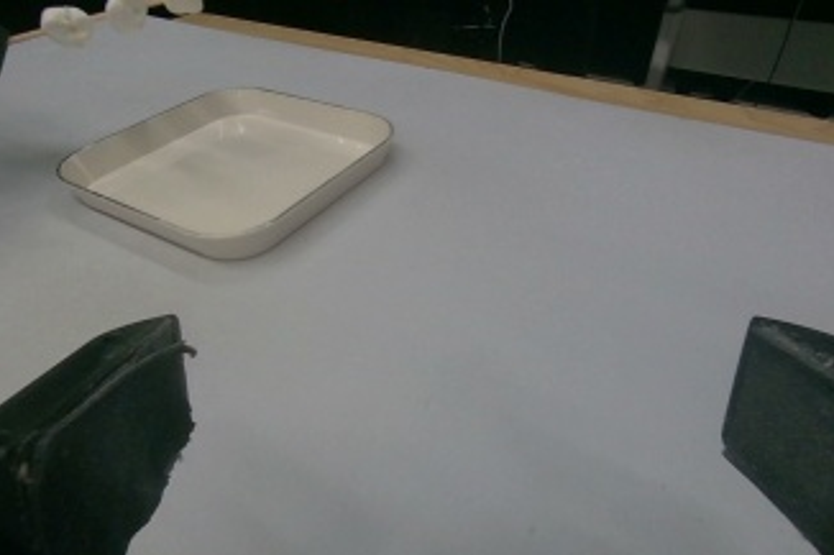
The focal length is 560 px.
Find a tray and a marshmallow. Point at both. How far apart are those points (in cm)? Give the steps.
Tray: at (221, 172), depth ≈ 32.8 cm
Marshmallow: at (70, 29), depth ≈ 26.7 cm
Gap across the image ≈ 7.7 cm
Depth gap = 32.8 − 26.7 = 6.1 cm
Total distance = √(gap across the image² + depth gap²) = √(7.7² + 6.1²) = 9.8 cm
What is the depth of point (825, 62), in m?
1.336
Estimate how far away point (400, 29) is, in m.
1.580
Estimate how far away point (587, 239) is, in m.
0.273
